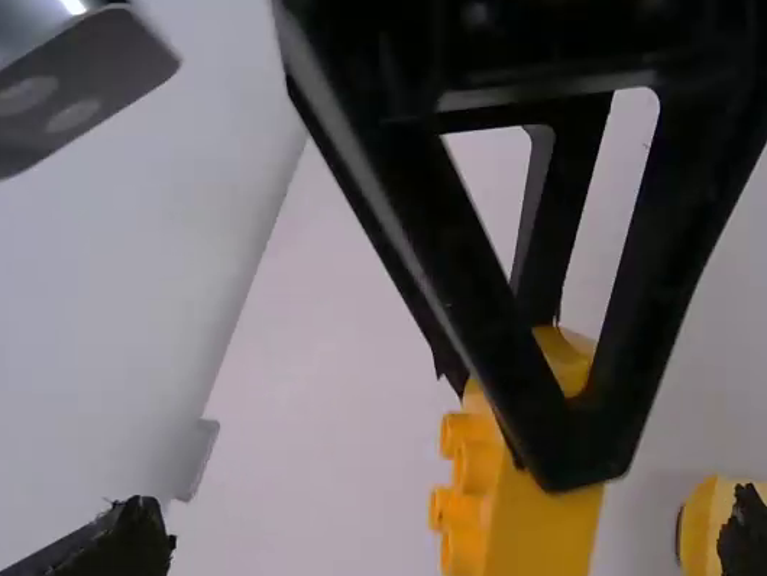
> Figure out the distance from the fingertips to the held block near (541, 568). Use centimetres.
1.9 centimeters
